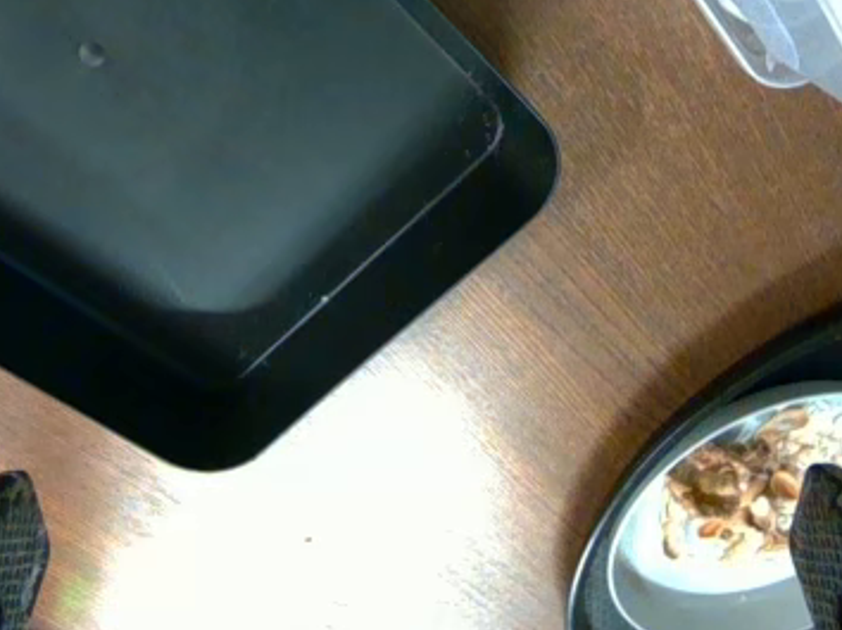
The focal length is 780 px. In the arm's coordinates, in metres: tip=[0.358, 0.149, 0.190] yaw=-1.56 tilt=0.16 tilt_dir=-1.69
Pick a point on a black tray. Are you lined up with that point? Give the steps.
Black tray: at (72, 84)
Where the gripper would land: (337, 73)
Offset right in the picture ≈ -0.090 m
Offset up in the picture ≈ -0.002 m
Picture right, in the arm's axes = (cos(yaw), sin(yaw)) = (cos(-1.56), sin(-1.56)) = (0.011, -1.000)
Picture up, in the arm's axes = (-sin(yaw), cos(yaw)) = (1.000, 0.011)
Move = offset right × picture right + offset up × picture up = -0.090 × (0.011, -1.000) + (-0.002) × (1.000, 0.011) = (-0.003, 0.090) m
Goal = tip + move = (0.358, 0.149) + (-0.003, 0.090) = (0.355, 0.239) m
Length of the move = √((-0.003)² + 0.090²) = 0.090 m
Lined up (within 0.02 m)? 0.090 ≥ 0.02, so no
